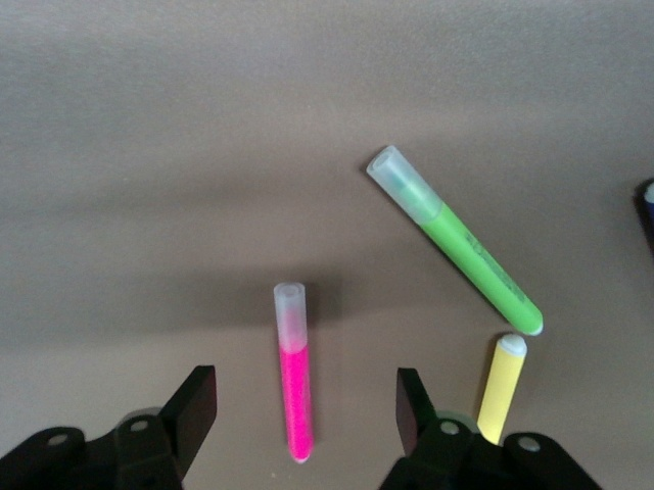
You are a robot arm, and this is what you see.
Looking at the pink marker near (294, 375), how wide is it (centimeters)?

1.6

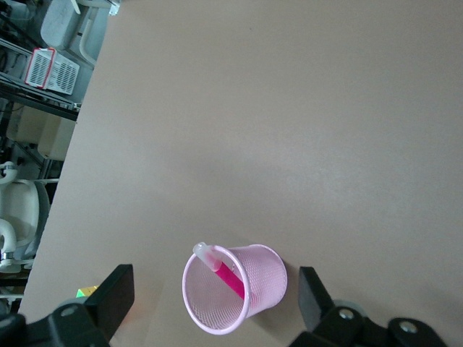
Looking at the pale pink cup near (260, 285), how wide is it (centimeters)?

8.4

